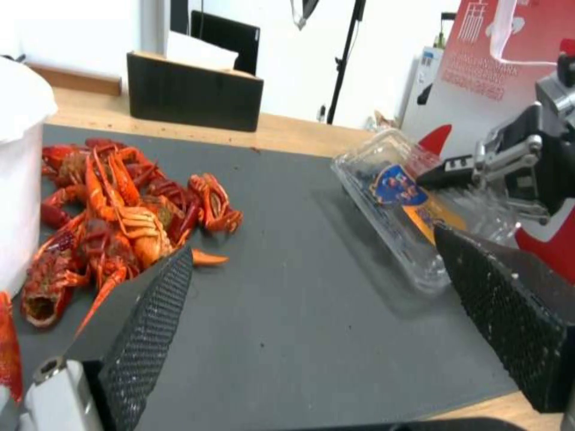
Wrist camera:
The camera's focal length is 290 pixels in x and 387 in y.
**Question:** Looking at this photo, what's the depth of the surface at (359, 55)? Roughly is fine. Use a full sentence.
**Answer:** From where the picture was taken, the surface at (359, 55) is about 264 cm away.

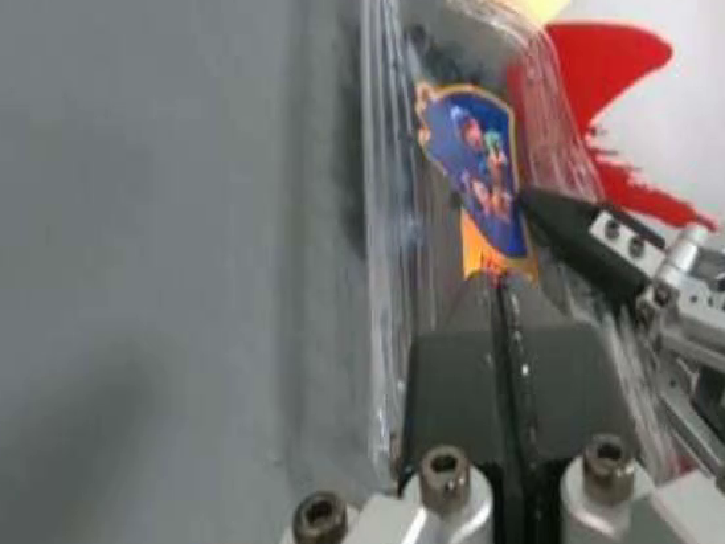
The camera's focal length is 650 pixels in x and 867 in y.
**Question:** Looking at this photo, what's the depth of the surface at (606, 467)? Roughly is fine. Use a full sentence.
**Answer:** From where the picture was taken, the surface at (606, 467) is about 8 cm away.

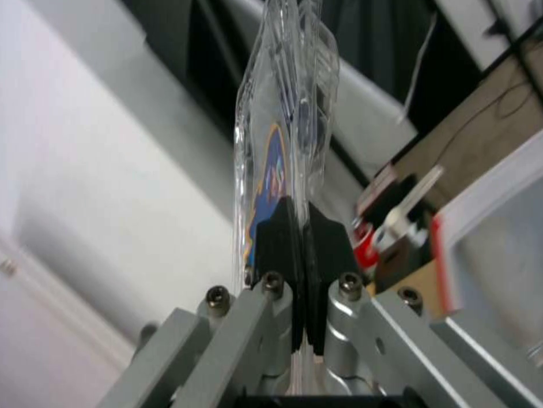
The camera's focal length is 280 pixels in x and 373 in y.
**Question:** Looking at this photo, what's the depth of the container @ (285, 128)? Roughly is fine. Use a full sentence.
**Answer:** From where the picture was taken, the container @ (285, 128) is about 14 cm away.

